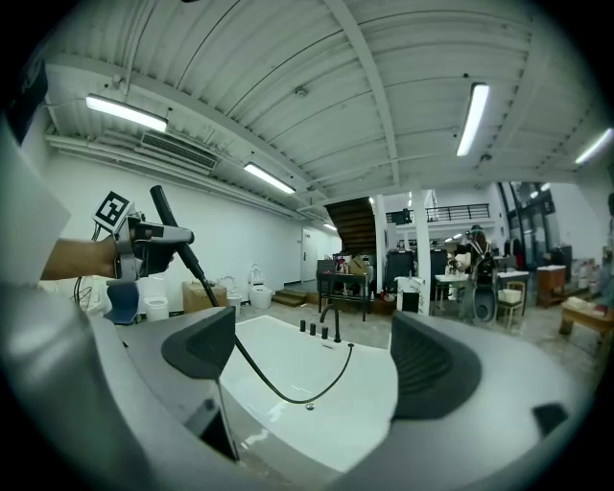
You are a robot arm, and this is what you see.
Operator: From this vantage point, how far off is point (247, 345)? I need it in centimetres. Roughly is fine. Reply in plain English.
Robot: From where the picture was taken, point (247, 345) is about 104 centimetres away.
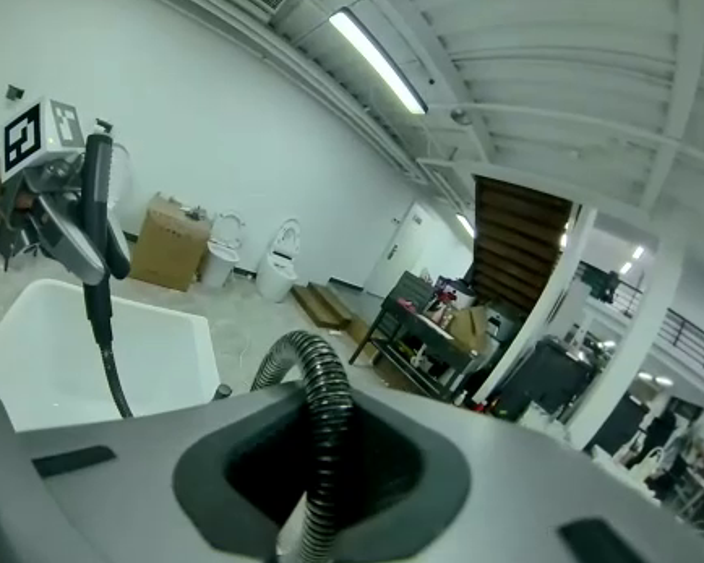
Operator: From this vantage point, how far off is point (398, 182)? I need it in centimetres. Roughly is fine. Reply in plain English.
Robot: From where the picture was taken, point (398, 182) is about 395 centimetres away.
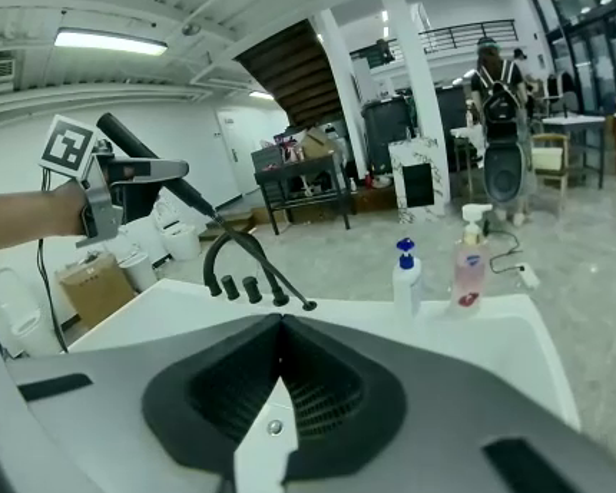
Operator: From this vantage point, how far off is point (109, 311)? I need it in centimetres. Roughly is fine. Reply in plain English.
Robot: From where the picture was taken, point (109, 311) is about 156 centimetres away.
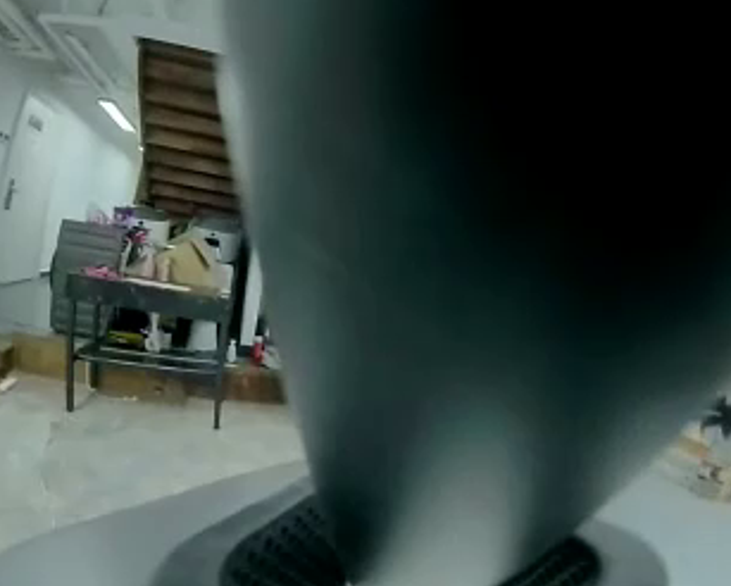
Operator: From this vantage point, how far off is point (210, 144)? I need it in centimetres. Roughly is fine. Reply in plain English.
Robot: From where the picture was taken, point (210, 144) is about 348 centimetres away.
